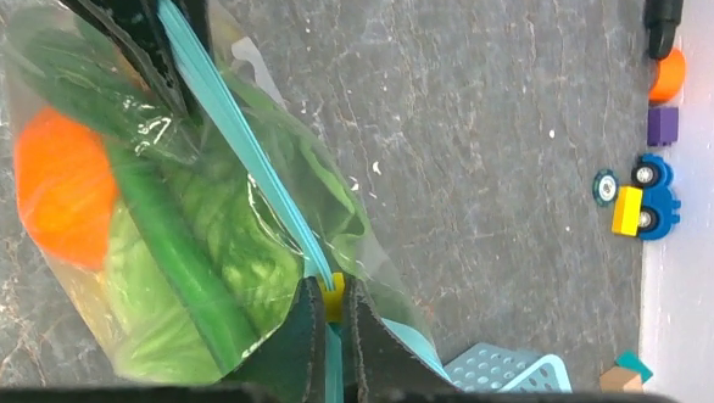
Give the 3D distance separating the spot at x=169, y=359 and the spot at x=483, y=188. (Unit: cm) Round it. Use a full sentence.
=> The segment joining the spot at x=169, y=359 and the spot at x=483, y=188 has a length of 36 cm.
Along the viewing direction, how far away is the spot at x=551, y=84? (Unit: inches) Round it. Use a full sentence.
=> The z-distance from the camera to the spot at x=551, y=84 is 21 in.
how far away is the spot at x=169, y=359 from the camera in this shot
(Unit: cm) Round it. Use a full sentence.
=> From the viewpoint of this photo, the spot at x=169, y=359 is 18 cm away.
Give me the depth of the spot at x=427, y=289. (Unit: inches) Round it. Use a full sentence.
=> Seen from the camera, the spot at x=427, y=289 lies at a depth of 18 in.
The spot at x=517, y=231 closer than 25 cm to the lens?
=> no
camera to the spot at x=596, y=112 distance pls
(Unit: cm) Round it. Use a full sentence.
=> The spot at x=596, y=112 lies at roughly 55 cm from the camera.
